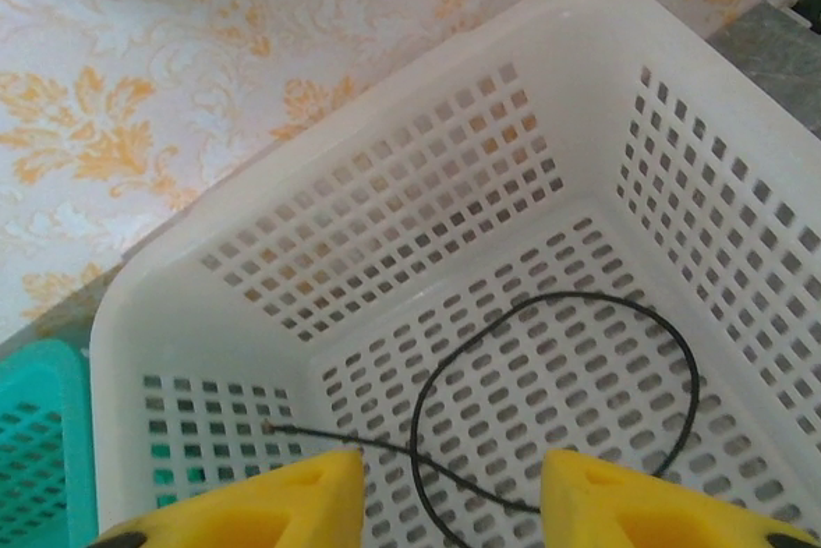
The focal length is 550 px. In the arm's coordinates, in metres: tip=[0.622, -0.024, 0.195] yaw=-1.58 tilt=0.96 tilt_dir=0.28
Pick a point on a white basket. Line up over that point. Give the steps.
White basket: pixel (574, 145)
Where the gripper would land: (597, 509)
Error right in the picture: about 0.014 m (measured in the arm's xy plane; from this camera angle, the point appears left of the landing spot)
Error up in the picture: about 0.158 m
Picture right, in the arm's axes = (cos(yaw), sin(yaw)) = (cos(-1.58), sin(-1.58)) = (-0.009, -1.000)
Picture up, in the arm's axes = (-sin(yaw), cos(yaw)) = (1.000, -0.009)
Move = error right * picture right + error up * picture up = 0.014 * (-0.009, -1.000) + 0.158 * (1.000, -0.009) = (0.158, -0.015) m
New position = tip + move = (0.622, -0.024) + (0.158, -0.015) = (0.780, -0.039) m
Distance to move = sqrt(0.158^2 + (-0.015)^2) = 0.159 m
Already lined up (within 0.02 m)? 0.159 >= 0.02, so no
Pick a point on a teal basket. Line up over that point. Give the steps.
Teal basket: pixel (48, 483)
Where the gripper would land: (597, 509)
Error right in the picture: about -0.287 m
Error up in the picture: about 0.015 m
Picture right, in the arm's axes = (cos(yaw), sin(yaw)) = (cos(-1.58), sin(-1.58)) = (-0.009, -1.000)
Picture up, in the arm's axes = (-sin(yaw), cos(yaw)) = (1.000, -0.009)
Move = error right * picture right + error up * picture up = -0.287 * (-0.009, -1.000) + 0.015 * (1.000, -0.009) = (0.018, 0.287) m
New position = tip + move = (0.622, -0.024) + (0.018, 0.287) = (0.640, 0.263) m
Distance to move = sqrt(0.018^2 + 0.287^2) = 0.288 m
Already lined up (within 0.02 m)? 0.288 >= 0.02, so no
